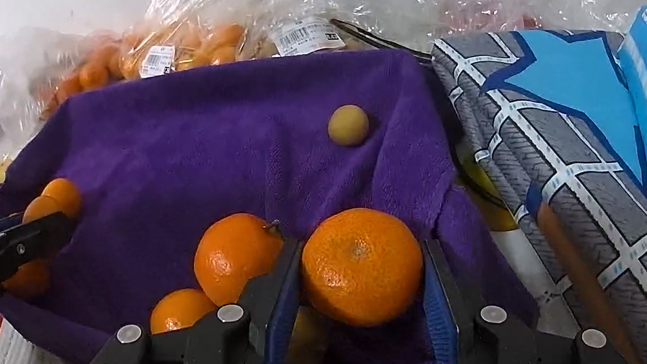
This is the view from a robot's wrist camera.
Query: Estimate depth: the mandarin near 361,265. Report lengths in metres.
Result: Roughly 0.10 m from the viewpoint.
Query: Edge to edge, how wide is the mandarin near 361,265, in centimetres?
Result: 4 cm, roughly.
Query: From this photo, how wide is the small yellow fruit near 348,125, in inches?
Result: It measures about 1 in.
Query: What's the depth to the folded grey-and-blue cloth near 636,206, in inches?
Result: It's about 4 in away.
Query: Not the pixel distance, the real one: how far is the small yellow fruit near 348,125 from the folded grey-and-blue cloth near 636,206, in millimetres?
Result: Roughly 158 mm in a straight line.
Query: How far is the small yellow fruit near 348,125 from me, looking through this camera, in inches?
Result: Somewhere near 8 in.
